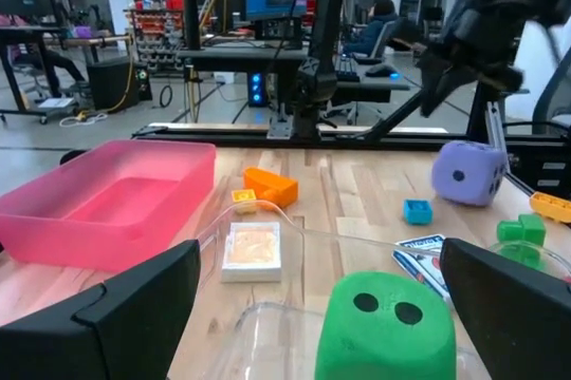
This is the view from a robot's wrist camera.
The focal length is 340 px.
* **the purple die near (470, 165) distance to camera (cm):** 50
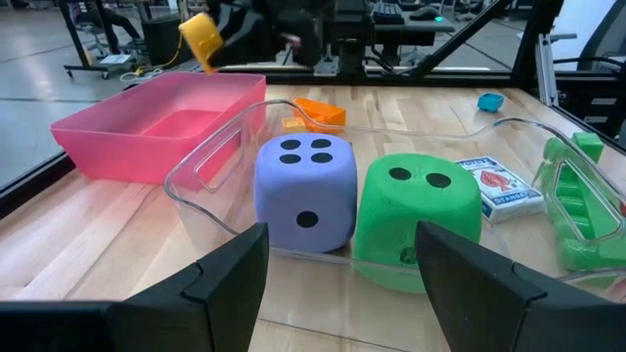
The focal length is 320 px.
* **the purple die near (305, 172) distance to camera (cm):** 23
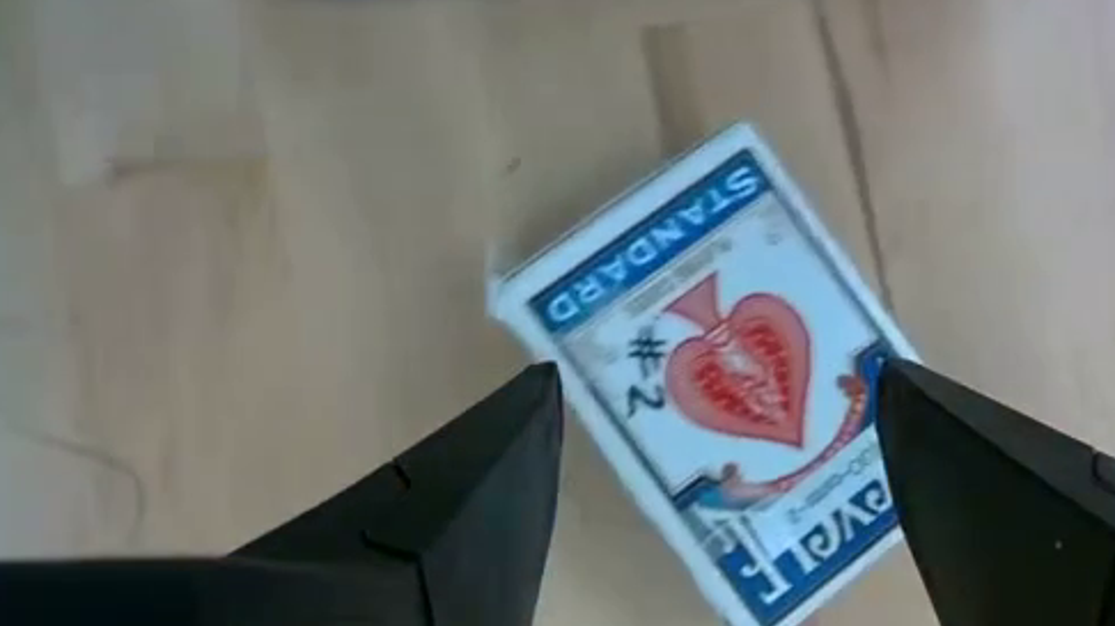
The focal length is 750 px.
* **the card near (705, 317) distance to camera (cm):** 16
